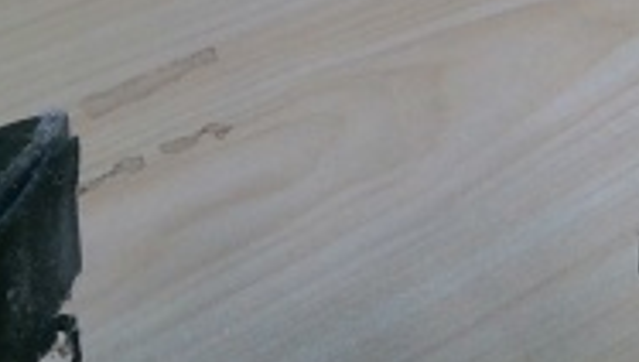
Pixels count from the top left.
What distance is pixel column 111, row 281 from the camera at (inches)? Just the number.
6.8

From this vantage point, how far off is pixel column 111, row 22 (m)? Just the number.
0.219

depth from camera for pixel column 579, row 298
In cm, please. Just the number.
16.4

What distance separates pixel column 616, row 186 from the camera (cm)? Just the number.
17.7

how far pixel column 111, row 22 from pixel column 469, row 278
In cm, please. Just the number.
12.9

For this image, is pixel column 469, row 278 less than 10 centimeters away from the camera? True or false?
false

